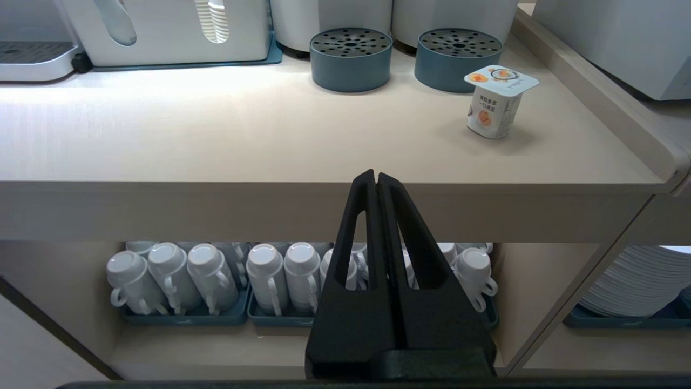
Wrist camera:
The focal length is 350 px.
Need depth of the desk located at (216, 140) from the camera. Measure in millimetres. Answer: 412 millimetres.
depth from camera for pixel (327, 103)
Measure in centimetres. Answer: 47.9 centimetres.
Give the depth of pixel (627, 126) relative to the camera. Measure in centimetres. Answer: 39.9 centimetres.
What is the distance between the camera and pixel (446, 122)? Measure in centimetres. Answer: 44.1 centimetres.
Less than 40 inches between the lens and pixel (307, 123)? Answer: Yep.
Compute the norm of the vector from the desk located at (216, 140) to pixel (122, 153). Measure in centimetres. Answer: 10.3 centimetres.
